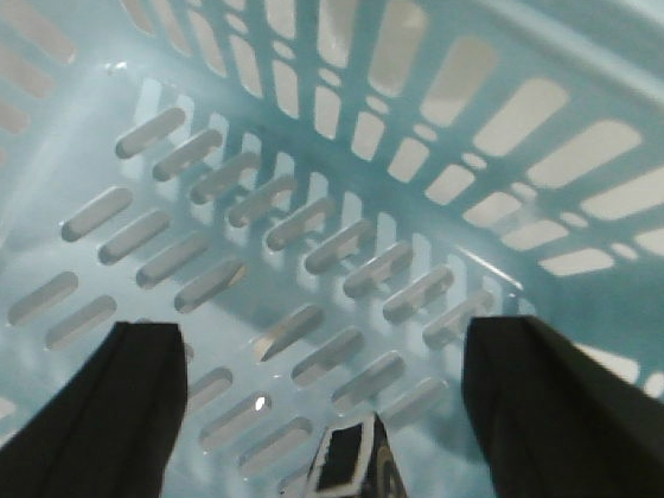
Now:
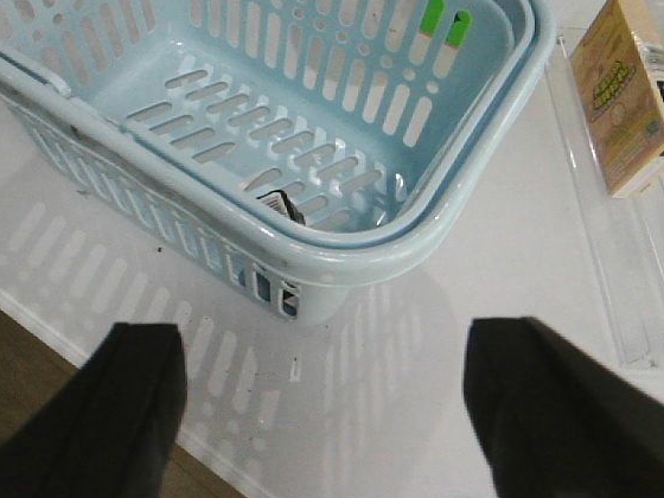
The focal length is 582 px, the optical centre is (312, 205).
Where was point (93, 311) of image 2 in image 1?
out of view
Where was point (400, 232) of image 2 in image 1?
out of view
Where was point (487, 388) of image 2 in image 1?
on the gripper
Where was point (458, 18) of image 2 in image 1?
out of view
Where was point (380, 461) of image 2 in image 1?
out of view
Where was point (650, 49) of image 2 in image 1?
out of view
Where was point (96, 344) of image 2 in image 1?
out of view
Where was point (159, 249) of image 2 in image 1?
hidden
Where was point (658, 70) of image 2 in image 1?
out of view
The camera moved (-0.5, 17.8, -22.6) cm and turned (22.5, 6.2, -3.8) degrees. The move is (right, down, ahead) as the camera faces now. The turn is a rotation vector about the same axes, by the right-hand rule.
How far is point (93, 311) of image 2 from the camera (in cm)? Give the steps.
Same point in image 1: out of view, so can't triangulate
Depth ≈ 39.9 cm
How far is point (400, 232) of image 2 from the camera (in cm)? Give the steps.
Same point in image 1: out of view, so can't triangulate
Depth ≈ 24.0 cm
